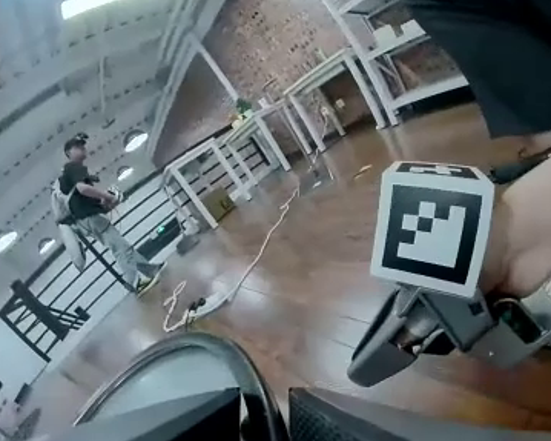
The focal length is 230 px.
Let me know whether the point at (131, 329) is farther from the camera than 300 cm. Reply YES or NO. NO
What's the length of the vector from the point at (261, 77) to the point at (237, 223)? (Unit: centimetres) Round it. 242
How far is the point at (267, 163) from me, looking through this camera? (Unit: centimetres) Round it. 390
Say whether the point at (221, 66) is located less than 200 cm from the camera that shot this. Reply YES or NO. NO
farther from camera: the point at (237, 223) or the point at (261, 77)? point at (261, 77)
Q: distance between the point at (250, 277) and the point at (131, 329)? (Unit: centimetres) Round it. 95
What's the z-distance of the point at (250, 277) from the camera? (Unit: centimetres) Round it. 89
Work out how far the point at (441, 131) is from the camera's viewpoint. (Unit: centimetres) Round it. 123
